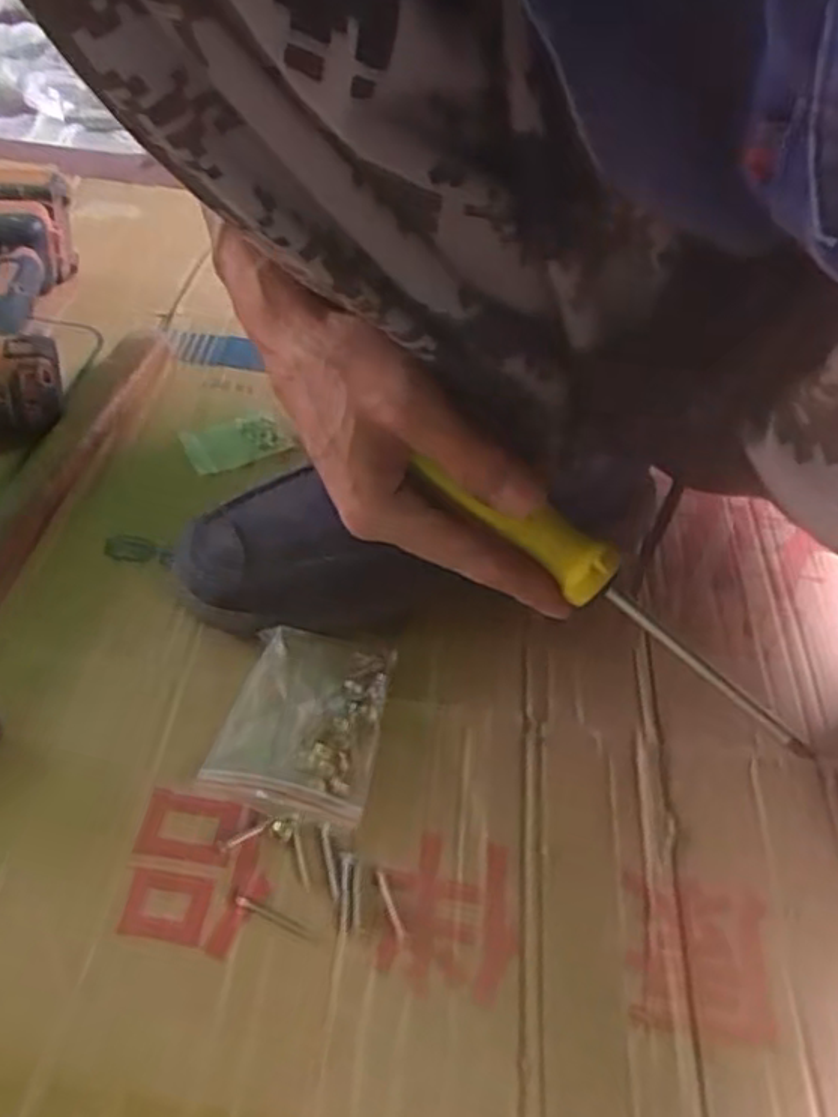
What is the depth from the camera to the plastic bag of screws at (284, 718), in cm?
39.9
